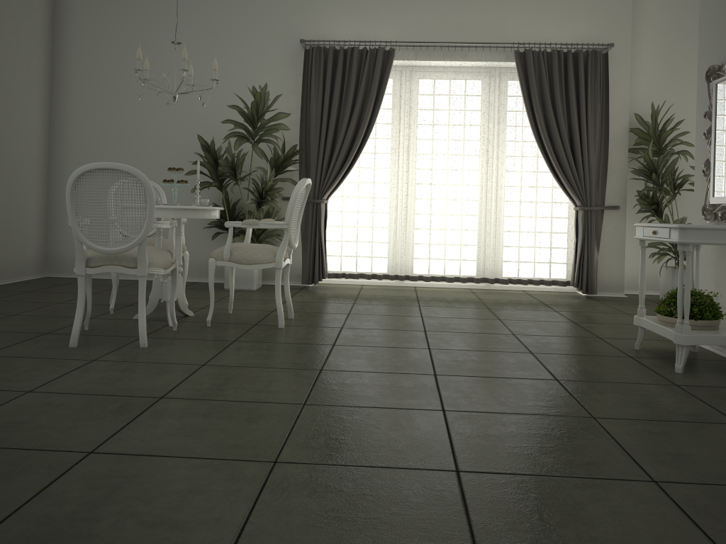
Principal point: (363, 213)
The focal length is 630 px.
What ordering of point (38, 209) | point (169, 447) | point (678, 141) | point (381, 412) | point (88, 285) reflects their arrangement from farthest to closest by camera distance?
point (38, 209), point (678, 141), point (88, 285), point (381, 412), point (169, 447)

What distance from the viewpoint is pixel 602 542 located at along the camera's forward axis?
1.58 meters

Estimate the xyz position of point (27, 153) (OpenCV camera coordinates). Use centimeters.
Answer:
(-357, -63, 666)

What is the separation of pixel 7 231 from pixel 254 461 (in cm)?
546

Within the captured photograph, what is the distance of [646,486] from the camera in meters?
1.92

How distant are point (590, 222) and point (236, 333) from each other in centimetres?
402

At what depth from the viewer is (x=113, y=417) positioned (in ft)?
7.91

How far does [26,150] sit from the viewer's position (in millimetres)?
6646

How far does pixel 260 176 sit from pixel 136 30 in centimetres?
232

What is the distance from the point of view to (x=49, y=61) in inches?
277

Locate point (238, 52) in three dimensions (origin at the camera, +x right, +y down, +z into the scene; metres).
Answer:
(-1.38, -1.79, 6.95)

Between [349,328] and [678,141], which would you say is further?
[678,141]

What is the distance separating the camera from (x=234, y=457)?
2.05 meters

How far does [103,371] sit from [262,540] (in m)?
1.84

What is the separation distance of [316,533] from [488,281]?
5.39 meters

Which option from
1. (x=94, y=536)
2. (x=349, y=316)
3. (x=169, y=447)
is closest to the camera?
(x=94, y=536)

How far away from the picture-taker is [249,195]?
6944 millimetres

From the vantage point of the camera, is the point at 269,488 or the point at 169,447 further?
the point at 169,447

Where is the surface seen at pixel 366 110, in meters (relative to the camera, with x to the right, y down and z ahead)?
(0.04, -1.08, 6.60)

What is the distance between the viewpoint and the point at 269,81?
22.8 ft

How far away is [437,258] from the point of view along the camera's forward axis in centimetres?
677

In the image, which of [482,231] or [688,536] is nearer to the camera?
[688,536]

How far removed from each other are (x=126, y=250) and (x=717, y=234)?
3.26 metres
